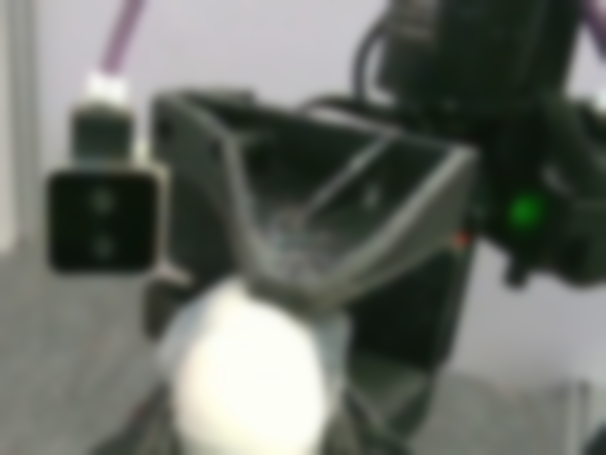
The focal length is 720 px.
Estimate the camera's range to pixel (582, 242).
0.293 metres
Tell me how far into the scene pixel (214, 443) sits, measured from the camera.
0.110 metres
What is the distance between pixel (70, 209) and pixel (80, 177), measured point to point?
0.012 metres
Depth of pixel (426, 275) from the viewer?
0.202 metres
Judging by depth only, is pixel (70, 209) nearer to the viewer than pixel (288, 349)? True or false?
False
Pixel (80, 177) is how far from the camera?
0.253 metres
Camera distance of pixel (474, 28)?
0.255 metres
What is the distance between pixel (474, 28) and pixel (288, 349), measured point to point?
0.172 metres
